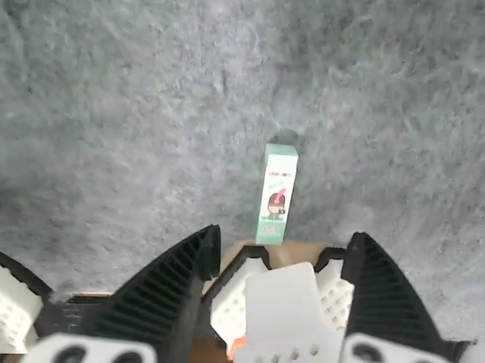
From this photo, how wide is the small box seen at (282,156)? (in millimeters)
16 mm
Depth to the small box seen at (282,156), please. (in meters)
0.181 m
